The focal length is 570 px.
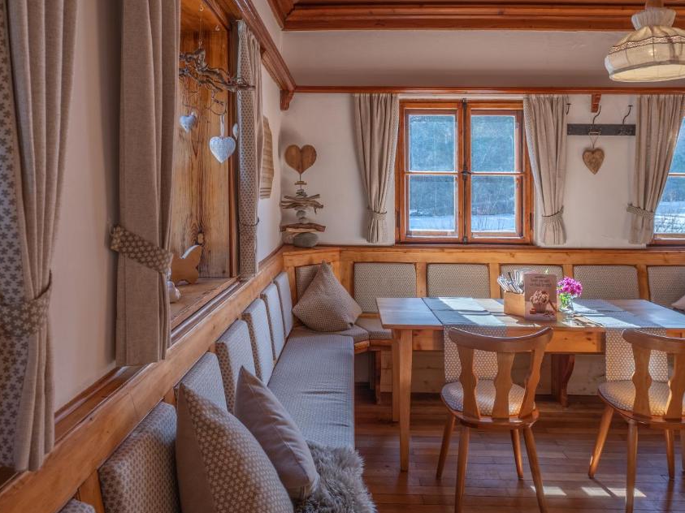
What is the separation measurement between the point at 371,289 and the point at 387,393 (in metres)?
0.89

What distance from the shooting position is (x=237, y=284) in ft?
9.66

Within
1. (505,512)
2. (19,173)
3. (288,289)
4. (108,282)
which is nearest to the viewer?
(19,173)

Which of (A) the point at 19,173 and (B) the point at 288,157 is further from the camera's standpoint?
(B) the point at 288,157

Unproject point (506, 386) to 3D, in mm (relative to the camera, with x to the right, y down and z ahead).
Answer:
(716, 570, 2504)

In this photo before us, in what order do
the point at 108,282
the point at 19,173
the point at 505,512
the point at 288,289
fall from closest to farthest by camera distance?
the point at 19,173, the point at 108,282, the point at 505,512, the point at 288,289

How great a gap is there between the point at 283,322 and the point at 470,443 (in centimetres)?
139

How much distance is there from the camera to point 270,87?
420 cm

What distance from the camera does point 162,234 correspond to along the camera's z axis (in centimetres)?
153

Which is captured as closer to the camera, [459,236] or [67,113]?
[67,113]

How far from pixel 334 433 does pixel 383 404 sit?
1739mm

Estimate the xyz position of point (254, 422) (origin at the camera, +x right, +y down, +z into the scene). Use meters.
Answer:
(-0.27, 0.51, 1.74)

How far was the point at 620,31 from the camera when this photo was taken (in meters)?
4.83

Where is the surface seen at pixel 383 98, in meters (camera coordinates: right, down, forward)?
(0.34, -1.32, 4.73)

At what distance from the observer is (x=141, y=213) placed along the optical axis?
4.82 feet

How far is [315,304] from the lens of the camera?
4.14m

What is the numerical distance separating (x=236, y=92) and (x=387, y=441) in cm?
221

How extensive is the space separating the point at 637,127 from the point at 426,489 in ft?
11.7

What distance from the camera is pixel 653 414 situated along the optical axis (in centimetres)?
265

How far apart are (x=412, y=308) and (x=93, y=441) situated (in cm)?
249

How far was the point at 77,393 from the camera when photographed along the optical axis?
4.23ft

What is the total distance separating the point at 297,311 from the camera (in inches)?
163
